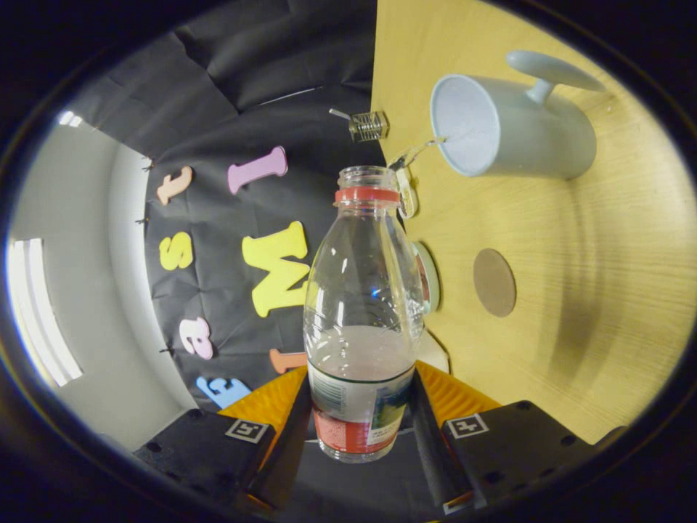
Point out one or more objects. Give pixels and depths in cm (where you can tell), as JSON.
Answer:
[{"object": "bottle", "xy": [361, 311], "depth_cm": 9.7}, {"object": "coaster", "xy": [494, 281], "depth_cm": 33.5}, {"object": "counter", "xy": [583, 291]}, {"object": "cup", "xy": [517, 123], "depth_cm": 8.2}, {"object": "small clear lidless jar", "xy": [369, 125]}]

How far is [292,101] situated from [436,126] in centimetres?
112.3

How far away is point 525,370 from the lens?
0.25 metres

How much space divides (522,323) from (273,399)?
1.094 ft

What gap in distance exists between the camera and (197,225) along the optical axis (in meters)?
0.98

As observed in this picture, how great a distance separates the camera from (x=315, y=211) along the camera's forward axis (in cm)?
86.6

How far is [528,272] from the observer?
0.24 meters

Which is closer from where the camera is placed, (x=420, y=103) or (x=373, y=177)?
(x=373, y=177)

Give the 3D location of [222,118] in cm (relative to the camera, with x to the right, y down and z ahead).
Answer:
(-65.7, -85.9, 88.0)

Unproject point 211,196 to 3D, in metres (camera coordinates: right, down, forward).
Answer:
(-0.654, -0.361, 0.965)

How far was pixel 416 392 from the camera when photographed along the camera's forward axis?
10.1cm

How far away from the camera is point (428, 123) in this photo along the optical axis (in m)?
0.39

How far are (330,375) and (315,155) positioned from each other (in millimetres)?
973

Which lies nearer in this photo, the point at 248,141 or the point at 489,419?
the point at 489,419

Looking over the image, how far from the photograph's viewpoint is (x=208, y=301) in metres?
0.97

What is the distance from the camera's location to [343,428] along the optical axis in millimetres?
98

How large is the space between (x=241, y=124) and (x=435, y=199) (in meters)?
1.07

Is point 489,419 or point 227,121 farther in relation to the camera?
point 227,121
